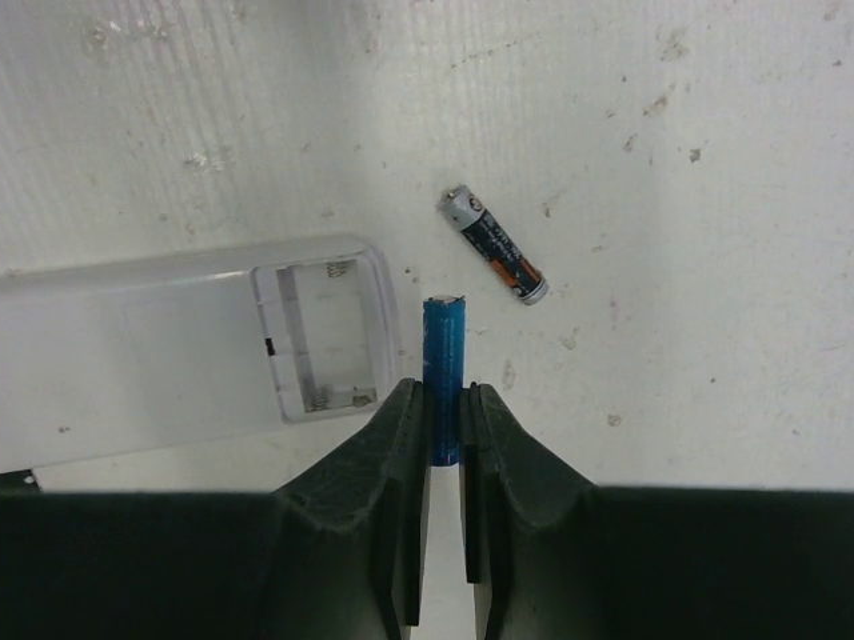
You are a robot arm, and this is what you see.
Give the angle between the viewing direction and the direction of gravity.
21 deg.

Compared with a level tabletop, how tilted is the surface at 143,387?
2 deg.

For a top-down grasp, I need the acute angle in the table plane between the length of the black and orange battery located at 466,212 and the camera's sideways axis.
48 deg.

